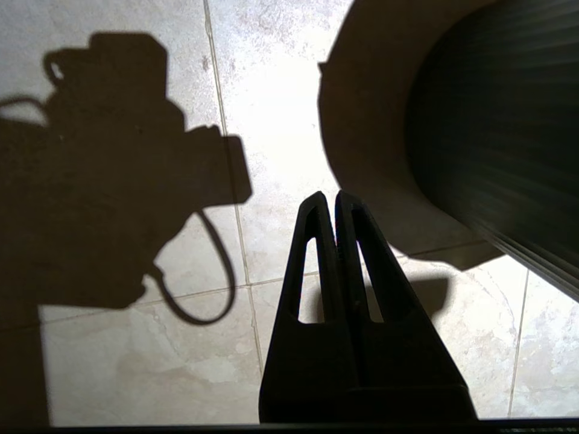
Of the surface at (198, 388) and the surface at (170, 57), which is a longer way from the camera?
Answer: The surface at (198, 388)
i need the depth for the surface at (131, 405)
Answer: About 39.4 cm
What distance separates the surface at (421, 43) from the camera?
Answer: About 34.0 cm
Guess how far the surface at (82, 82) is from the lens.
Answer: About 30.9 cm
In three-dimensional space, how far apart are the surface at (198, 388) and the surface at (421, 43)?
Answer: About 39.0 cm
